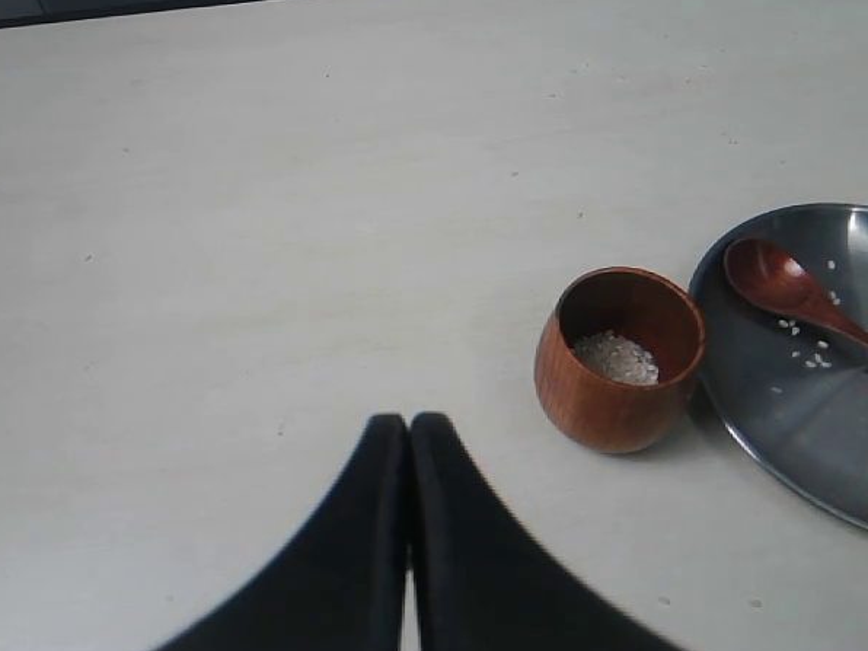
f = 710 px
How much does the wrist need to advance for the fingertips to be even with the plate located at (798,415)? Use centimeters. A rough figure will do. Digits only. 23
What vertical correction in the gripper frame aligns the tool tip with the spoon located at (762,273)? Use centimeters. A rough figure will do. 8 down
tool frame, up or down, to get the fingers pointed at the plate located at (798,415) down
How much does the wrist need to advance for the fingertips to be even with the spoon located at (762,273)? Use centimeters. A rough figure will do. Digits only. 30
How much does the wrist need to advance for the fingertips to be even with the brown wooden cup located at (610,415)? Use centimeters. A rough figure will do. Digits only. 19
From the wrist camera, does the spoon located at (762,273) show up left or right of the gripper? right
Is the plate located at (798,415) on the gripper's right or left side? right
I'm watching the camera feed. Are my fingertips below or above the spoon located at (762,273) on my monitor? below
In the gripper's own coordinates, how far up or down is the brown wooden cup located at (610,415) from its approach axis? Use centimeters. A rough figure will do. 10 down
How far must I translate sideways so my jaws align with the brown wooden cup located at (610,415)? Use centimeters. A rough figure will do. 10 right
